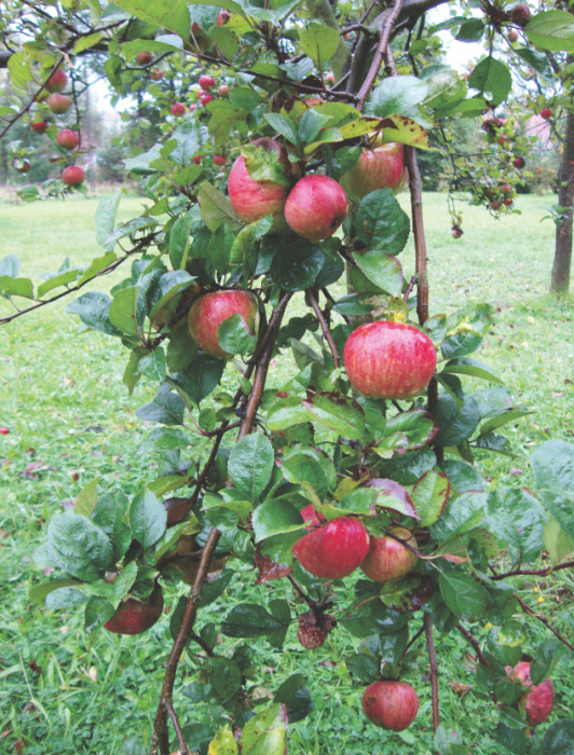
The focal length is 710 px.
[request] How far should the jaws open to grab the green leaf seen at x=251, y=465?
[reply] 3.8 centimetres
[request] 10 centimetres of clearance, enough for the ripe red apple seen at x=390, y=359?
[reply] Yes
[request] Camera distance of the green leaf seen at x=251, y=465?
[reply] 61.2 centimetres
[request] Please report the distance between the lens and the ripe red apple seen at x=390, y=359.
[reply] 62.7 centimetres
